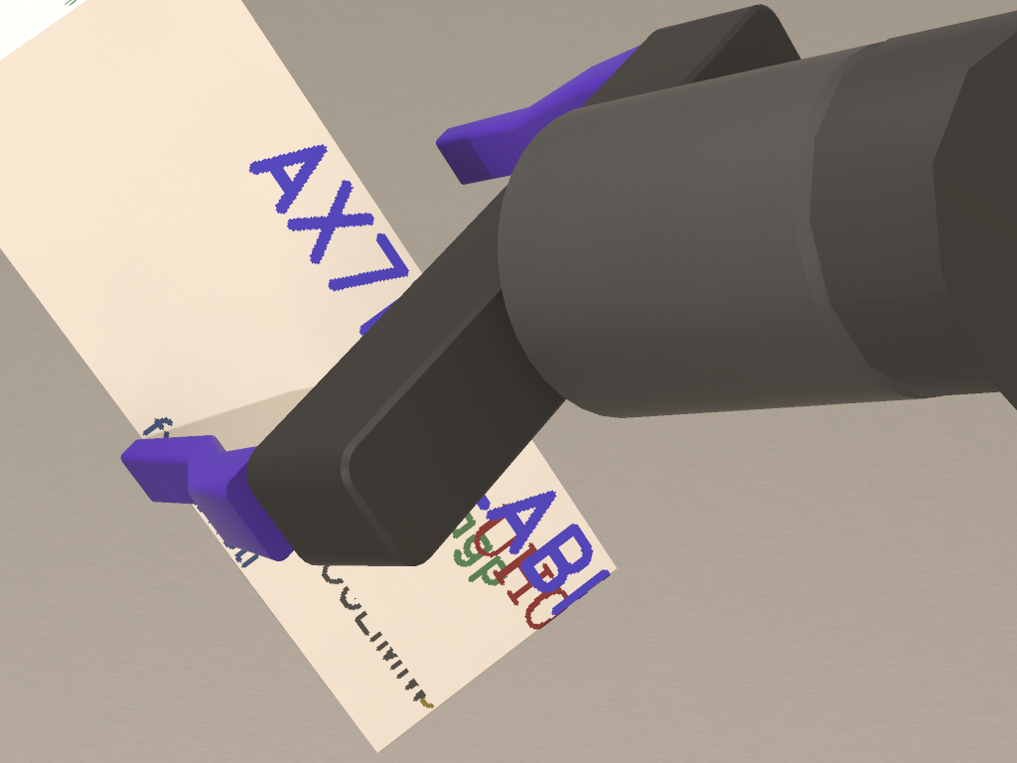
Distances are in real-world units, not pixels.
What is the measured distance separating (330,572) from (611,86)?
0.12 meters

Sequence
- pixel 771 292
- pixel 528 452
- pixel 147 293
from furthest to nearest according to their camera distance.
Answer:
pixel 528 452 → pixel 147 293 → pixel 771 292

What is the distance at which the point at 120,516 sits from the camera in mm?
1882

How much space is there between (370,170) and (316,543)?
6.307ft

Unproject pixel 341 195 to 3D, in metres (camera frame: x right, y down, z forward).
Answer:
(-0.034, -0.038, 0.459)

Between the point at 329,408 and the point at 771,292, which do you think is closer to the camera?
the point at 771,292

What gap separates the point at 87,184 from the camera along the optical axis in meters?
0.44

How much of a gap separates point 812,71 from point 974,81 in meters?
0.06

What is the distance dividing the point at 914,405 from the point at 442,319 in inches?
63.87

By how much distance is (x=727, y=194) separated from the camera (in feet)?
1.17

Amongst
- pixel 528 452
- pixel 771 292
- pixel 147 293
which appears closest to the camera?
pixel 771 292

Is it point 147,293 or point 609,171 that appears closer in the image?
point 609,171

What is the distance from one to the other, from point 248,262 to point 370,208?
0.03m

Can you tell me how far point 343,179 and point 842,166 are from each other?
146mm

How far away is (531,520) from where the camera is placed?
49.0 centimetres

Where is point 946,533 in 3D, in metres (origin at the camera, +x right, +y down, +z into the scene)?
(0.357, 0.123, 1.848)

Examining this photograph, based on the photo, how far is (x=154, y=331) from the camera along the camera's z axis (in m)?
0.45

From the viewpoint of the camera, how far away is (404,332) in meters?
0.41

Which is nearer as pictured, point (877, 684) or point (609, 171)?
point (609, 171)

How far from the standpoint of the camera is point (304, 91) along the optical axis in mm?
2427

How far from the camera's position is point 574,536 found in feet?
1.62

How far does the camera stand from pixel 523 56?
248.0cm

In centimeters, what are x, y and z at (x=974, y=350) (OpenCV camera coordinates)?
(6.8, -0.5, 33.3)
